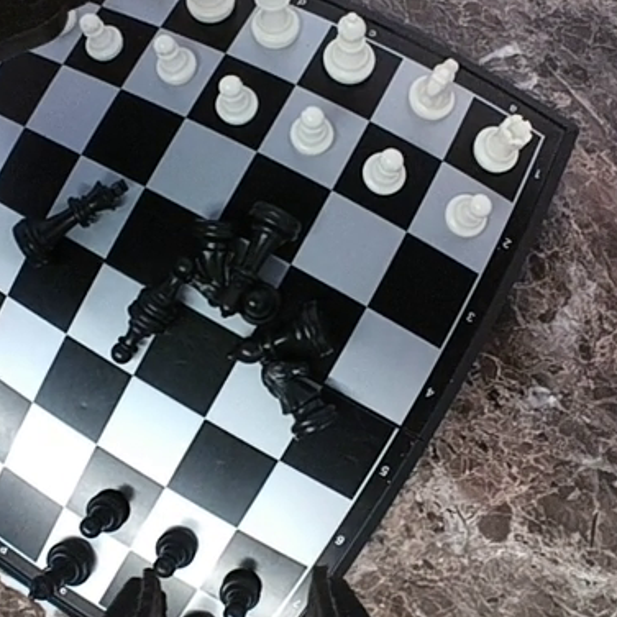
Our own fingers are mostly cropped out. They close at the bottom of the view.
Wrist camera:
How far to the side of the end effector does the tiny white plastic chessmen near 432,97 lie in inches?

right 2.8

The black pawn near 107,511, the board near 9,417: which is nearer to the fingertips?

black pawn

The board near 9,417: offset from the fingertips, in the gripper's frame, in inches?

left 3.6; down 1.7; forward 4.5

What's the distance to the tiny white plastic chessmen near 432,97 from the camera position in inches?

7.2

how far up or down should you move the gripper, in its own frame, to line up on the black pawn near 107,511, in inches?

down 2.7

